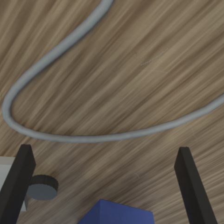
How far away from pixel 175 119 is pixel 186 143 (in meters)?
0.04

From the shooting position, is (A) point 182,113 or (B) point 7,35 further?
(A) point 182,113

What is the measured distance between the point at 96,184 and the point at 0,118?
126mm

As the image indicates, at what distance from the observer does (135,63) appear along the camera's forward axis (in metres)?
0.16

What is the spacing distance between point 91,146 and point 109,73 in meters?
0.08

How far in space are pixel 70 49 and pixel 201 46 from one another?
0.09 metres

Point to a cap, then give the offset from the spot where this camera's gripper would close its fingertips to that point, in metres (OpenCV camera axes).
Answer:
(43, 187), offset (-0.068, 0.056, 0.111)

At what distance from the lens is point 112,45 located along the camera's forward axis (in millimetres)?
149

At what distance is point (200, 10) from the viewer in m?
0.14

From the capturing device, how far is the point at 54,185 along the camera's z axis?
23.6 centimetres

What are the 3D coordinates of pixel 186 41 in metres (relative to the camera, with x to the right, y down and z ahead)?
(0.049, -0.047, 0.149)

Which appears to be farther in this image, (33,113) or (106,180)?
(106,180)

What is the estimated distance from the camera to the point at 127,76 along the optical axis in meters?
0.16

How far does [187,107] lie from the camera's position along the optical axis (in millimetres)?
184

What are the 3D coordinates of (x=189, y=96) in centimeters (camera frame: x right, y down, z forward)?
(6.1, -1.2, 17.8)

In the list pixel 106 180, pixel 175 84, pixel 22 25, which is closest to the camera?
pixel 22 25

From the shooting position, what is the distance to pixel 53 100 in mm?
176

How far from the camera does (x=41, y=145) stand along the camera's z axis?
20.8 centimetres
